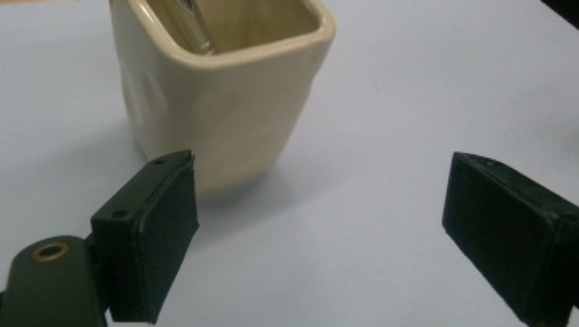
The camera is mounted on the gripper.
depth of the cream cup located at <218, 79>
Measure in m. 0.129 m
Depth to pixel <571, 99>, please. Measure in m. 0.391 m
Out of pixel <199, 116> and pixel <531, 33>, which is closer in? pixel <199, 116>
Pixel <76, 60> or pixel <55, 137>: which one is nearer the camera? pixel <55, 137>
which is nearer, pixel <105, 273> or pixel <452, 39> pixel <105, 273>
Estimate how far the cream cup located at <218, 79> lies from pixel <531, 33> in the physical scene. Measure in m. 0.491 m
